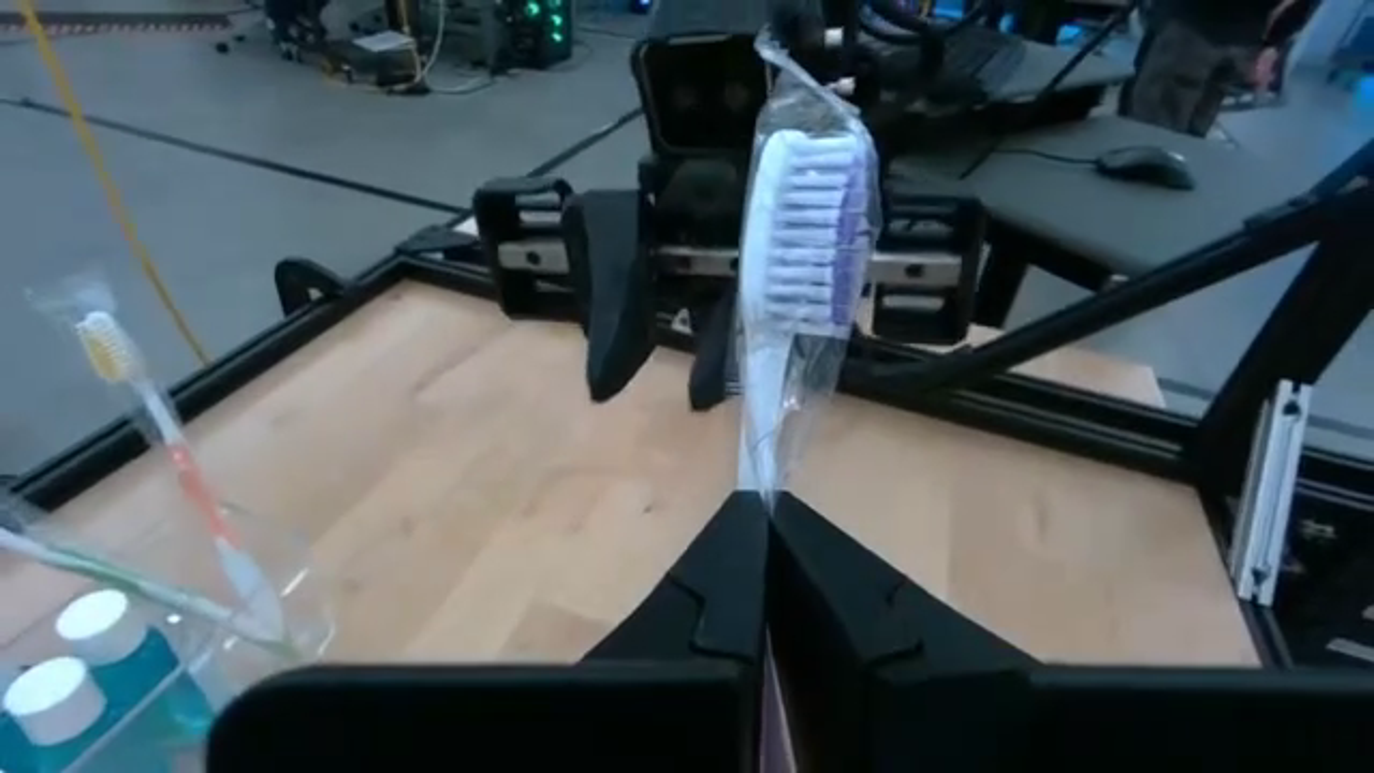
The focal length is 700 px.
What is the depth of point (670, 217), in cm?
24.5
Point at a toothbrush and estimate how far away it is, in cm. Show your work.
Position in the image: (112, 353)
Endpoints: (88, 316), (285, 624)
Size in pixels = sqrt((285 - 88)^2 + (624 - 316)^2) = 366 px
Physical size ≈ 16.6 cm
Depth = focal length * physical size / size in pixels = 700 * 16.6 / 366 = 31.7 cm
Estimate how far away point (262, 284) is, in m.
2.149
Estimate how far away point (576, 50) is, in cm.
473.9
